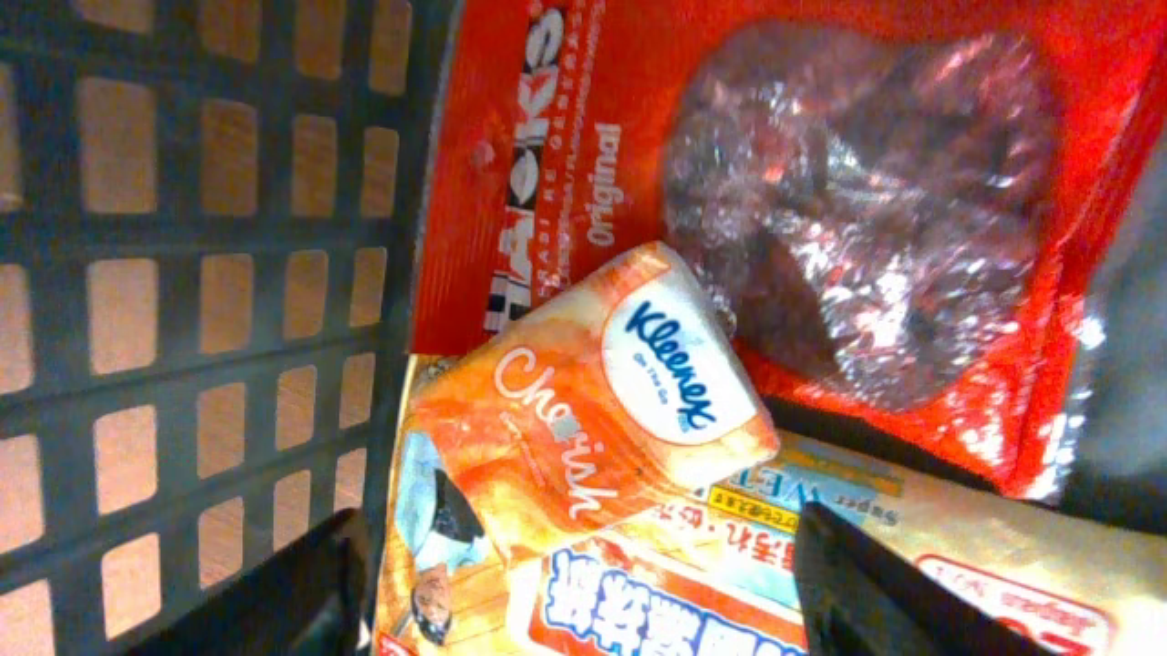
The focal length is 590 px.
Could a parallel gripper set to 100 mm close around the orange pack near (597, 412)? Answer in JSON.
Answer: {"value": true}
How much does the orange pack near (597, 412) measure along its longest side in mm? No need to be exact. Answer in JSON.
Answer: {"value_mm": 78}
